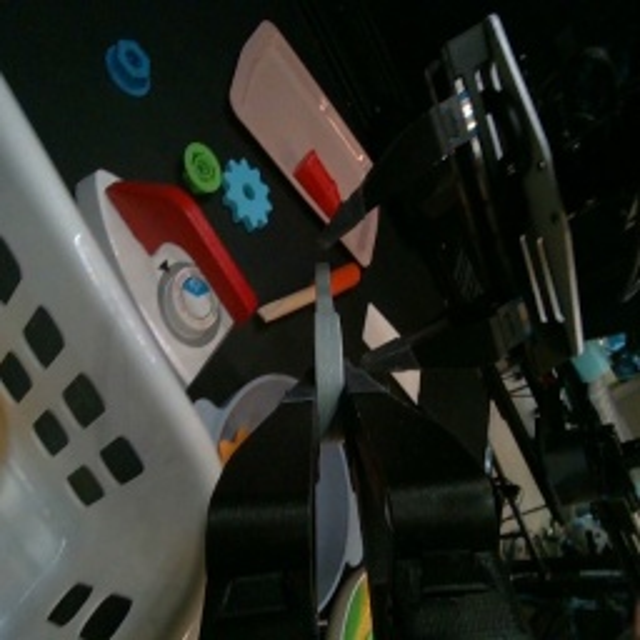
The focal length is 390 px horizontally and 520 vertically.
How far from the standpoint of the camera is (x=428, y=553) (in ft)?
0.233

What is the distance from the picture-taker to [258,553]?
2.72 inches

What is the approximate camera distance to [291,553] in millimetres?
69

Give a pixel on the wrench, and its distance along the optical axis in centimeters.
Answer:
(326, 378), 11.9 centimeters

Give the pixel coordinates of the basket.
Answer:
(66,378)

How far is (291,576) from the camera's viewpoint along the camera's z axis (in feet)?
0.229

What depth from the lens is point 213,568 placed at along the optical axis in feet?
0.227

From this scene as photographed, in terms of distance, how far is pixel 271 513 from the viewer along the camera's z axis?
7.1cm
